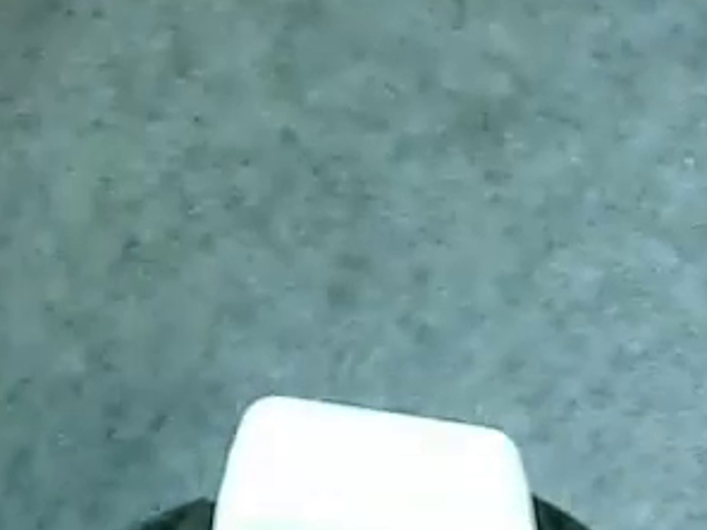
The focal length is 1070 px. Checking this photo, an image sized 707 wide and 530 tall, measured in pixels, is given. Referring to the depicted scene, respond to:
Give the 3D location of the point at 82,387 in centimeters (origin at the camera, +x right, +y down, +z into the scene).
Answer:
(-6.1, 2.8, 24.1)

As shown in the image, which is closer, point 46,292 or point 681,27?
point 681,27

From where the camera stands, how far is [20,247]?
0.804ft

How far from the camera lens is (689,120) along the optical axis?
217 mm

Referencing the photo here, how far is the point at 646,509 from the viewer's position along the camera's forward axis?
21.6 centimetres

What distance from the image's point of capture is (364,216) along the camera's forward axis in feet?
0.75

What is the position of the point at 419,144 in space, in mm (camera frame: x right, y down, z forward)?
(14, -25, 227)

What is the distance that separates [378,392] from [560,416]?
3.8 cm

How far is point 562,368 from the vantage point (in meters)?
0.22

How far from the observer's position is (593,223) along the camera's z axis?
22.0cm

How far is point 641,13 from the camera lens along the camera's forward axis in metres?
0.22

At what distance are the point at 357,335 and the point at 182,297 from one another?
0.131ft

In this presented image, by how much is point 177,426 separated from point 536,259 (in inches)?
3.39

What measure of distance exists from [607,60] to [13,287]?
0.14 metres

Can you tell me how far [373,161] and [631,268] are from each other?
0.06m

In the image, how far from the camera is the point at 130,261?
0.24m

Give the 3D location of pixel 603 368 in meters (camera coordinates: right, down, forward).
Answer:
(0.051, 0.021, 0.218)

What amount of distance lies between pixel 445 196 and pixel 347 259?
0.02 meters

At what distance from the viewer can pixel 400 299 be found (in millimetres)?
227
